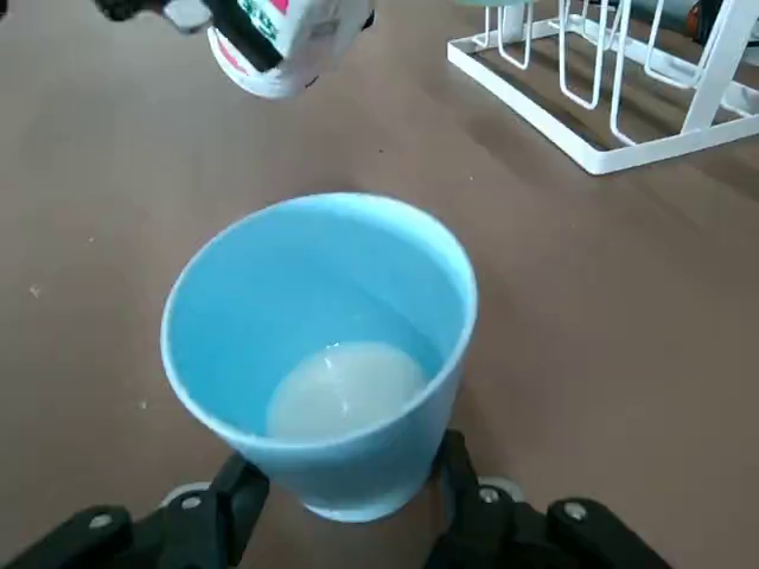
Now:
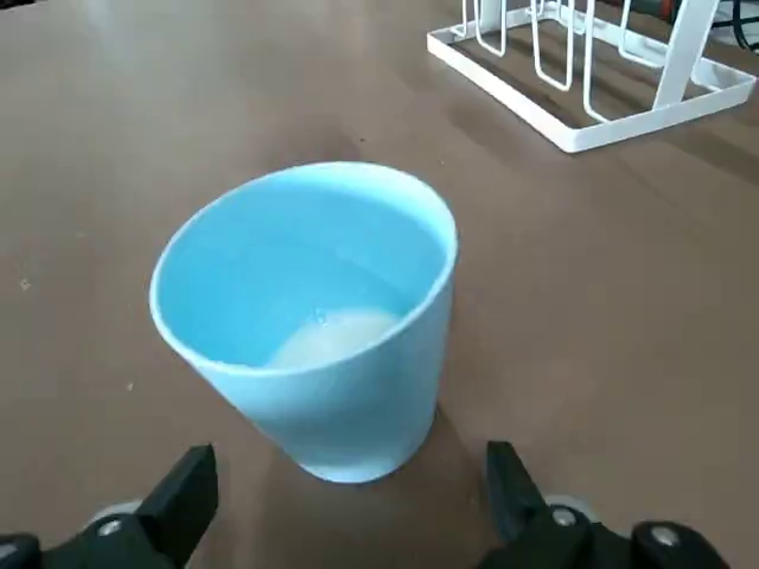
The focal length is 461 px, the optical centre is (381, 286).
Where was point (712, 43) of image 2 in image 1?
[743, 66]
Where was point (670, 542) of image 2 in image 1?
on the gripper
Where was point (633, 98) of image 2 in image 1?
[659, 120]
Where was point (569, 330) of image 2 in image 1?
[593, 364]
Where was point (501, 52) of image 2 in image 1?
[523, 65]
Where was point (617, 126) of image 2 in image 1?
[644, 149]
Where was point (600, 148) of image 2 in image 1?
[626, 171]
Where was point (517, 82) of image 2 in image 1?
[539, 96]
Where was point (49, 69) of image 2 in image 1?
[65, 63]
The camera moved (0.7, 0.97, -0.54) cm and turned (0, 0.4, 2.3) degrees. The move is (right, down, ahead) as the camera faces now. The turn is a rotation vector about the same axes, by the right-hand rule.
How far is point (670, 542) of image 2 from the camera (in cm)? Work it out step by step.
Same point in image 1: it moves with the camera, so can't triangulate
Estimated depth ≈ 8.7 cm
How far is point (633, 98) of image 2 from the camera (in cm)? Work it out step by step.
Same point in image 1: (659, 120)
Lens distortion: small
With the camera's turn undone = (659, 120) rotated by (0, -0.4, -2.3) degrees = (648, 110)
Parallax in x = 648 − 633 = 15 px
Pixels from centre = 648 − 381 = 267 px
Depth = (focal length × move right − pixels from centre × move ahead) / parallax = (461 × 0.7 − 267 × (-0.54)) / 15 = (322.7 − (-144.18)) / 15 = 466.88 / 15 = 31.1 cm
